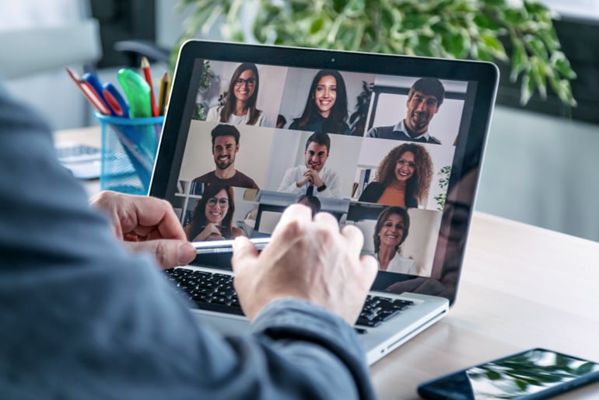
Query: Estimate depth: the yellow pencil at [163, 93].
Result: 146.1 cm
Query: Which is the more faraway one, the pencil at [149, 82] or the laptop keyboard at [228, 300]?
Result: The pencil
